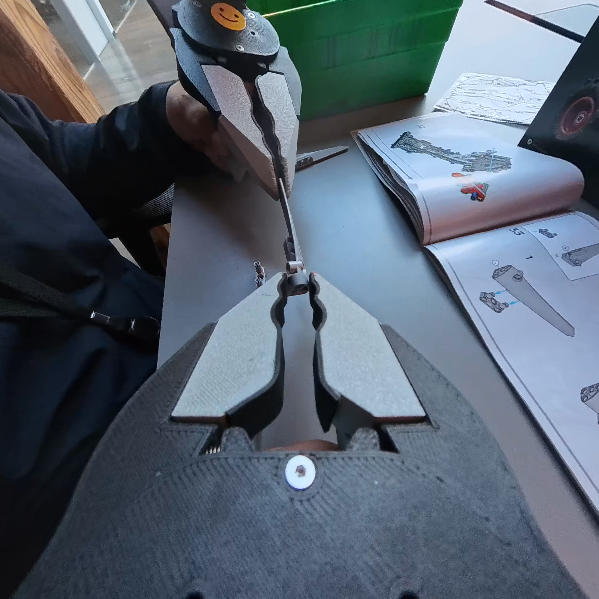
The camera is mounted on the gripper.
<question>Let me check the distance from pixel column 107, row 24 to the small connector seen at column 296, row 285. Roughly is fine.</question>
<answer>564 centimeters.</answer>
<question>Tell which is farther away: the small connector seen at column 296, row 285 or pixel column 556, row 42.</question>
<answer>Pixel column 556, row 42.</answer>
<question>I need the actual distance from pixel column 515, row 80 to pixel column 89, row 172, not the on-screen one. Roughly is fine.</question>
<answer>54 centimeters.</answer>
